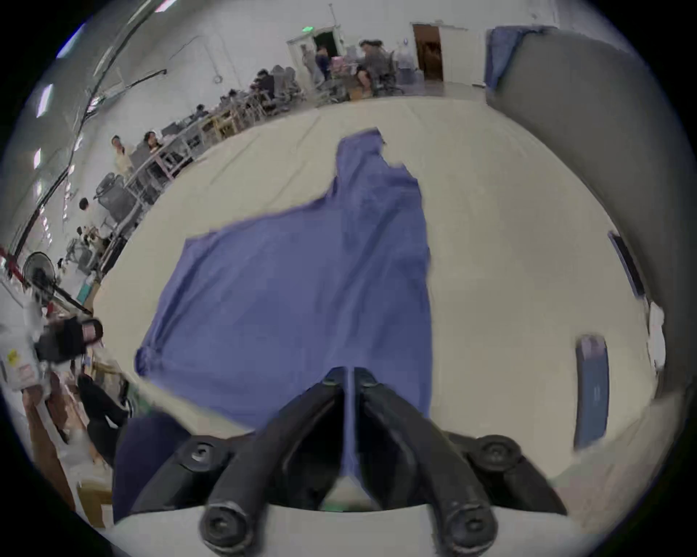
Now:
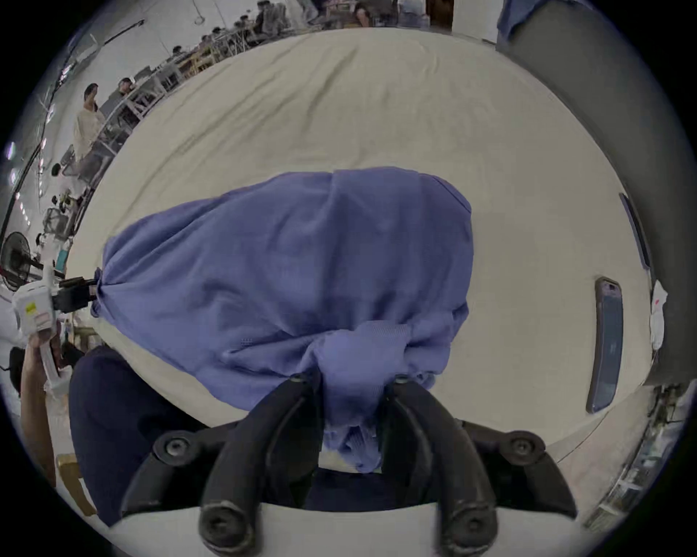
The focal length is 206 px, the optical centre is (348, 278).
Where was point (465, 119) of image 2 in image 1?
[464, 222]
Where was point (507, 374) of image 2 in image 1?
[491, 428]
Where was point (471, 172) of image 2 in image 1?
[466, 279]
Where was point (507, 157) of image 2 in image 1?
[498, 254]
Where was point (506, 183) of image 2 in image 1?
[495, 282]
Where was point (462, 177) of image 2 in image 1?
[459, 286]
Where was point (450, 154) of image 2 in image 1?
[450, 265]
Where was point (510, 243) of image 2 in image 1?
[494, 335]
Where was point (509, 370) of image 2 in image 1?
[493, 425]
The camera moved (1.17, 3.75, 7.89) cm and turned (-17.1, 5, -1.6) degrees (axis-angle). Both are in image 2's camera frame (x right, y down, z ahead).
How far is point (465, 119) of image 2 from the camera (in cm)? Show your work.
In image 1: (464, 222)
Lens distortion: too large to triangulate
Estimated depth ≈ 18.5 cm
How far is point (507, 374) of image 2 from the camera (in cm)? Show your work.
In image 1: (491, 428)
Lens distortion: too large to triangulate
Estimated depth ≈ 11.0 cm
